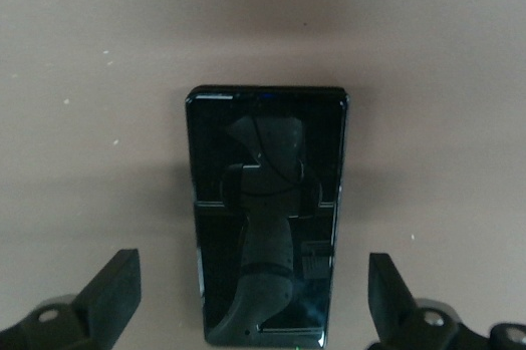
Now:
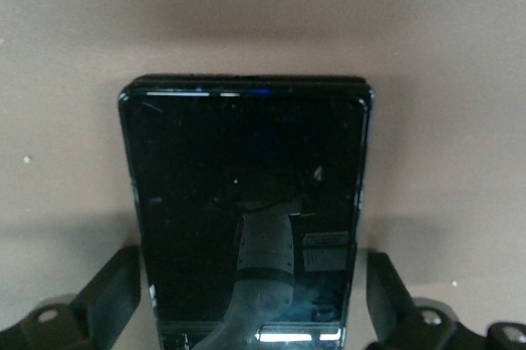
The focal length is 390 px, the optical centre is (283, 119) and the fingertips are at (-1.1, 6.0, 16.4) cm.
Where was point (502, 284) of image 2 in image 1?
[456, 245]
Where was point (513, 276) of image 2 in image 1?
[465, 238]
